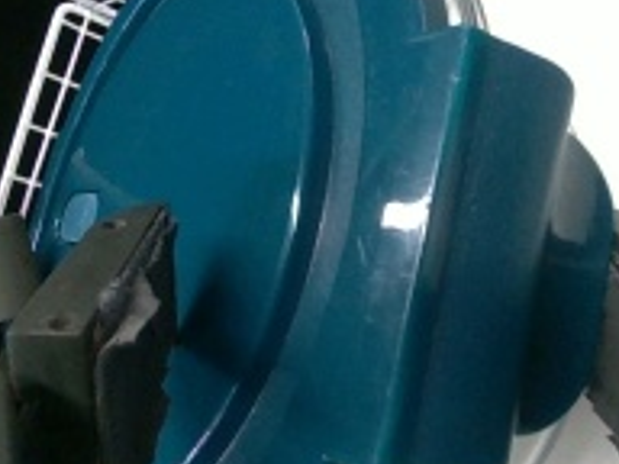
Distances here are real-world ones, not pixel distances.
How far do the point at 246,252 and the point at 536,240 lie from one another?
1.35 inches

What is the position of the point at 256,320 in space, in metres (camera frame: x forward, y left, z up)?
(0.079, 0.006, -0.010)

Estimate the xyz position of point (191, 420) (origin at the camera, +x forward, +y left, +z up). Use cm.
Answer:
(8.7, 1.5, -2.3)

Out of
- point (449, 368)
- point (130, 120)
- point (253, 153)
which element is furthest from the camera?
point (130, 120)

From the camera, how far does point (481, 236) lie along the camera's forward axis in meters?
0.062

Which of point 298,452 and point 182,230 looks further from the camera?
point 182,230

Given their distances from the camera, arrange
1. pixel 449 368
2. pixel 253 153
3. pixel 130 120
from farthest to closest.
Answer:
pixel 130 120 > pixel 253 153 > pixel 449 368

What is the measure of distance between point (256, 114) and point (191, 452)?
4.3 cm

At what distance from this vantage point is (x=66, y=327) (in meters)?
0.066

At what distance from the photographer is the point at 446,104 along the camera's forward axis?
0.206ft

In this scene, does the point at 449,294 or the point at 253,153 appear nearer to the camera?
the point at 449,294

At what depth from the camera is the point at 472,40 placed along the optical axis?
6.4cm

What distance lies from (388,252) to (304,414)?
0.060 feet

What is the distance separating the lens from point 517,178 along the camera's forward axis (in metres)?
0.064

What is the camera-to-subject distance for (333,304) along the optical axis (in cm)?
6.8

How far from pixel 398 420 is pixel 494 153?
0.99 inches

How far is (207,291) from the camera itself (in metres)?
0.091

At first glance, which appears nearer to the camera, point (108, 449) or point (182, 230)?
point (108, 449)

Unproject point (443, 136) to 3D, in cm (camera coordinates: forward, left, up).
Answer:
(6.2, -1.2, 0.8)

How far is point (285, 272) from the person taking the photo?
0.250ft

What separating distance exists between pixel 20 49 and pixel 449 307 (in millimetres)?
1171

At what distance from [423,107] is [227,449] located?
0.145ft

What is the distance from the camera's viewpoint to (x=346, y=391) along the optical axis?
63 mm
